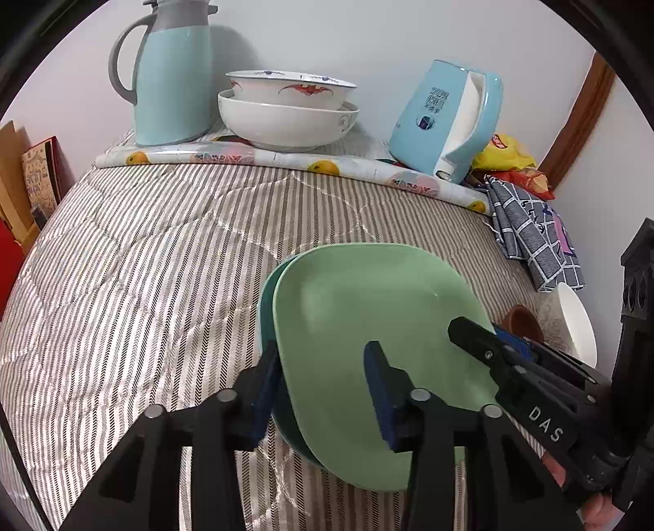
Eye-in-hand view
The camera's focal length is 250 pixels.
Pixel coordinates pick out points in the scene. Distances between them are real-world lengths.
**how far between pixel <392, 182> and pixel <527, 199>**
around 25.7 cm

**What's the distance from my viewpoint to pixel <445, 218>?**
around 30.6 cm

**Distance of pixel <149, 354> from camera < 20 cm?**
yep

